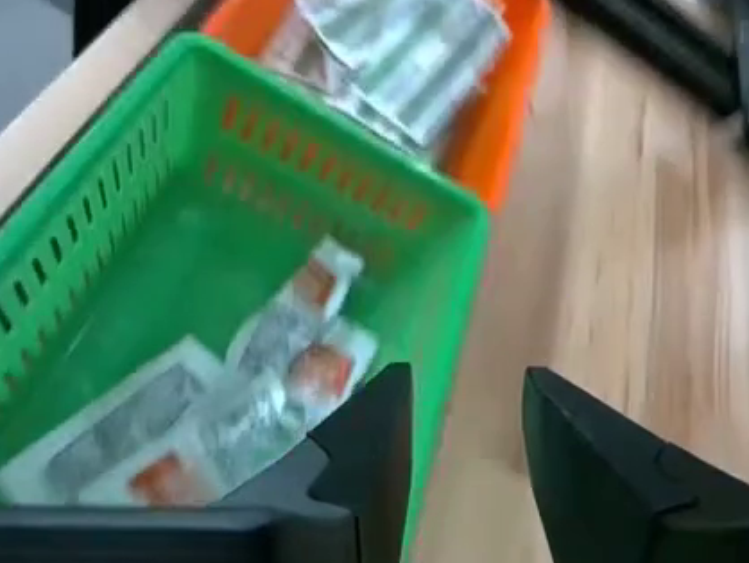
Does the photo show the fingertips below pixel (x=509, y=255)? Yes.
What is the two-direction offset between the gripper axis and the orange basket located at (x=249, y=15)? Left 0.072 m, up 0.079 m.
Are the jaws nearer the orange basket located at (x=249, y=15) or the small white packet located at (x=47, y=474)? The small white packet.
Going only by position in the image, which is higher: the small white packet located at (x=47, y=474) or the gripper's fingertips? The gripper's fingertips.
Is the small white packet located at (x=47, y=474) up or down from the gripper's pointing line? Down.
